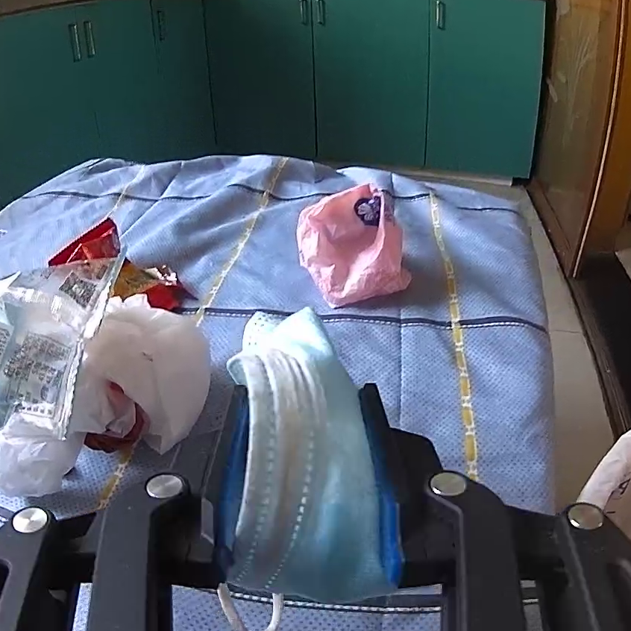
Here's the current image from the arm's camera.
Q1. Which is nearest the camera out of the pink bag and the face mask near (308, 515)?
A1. the face mask

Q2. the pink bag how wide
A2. about 6.4 centimetres

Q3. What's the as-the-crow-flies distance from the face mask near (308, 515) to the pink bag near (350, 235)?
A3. about 20.6 centimetres

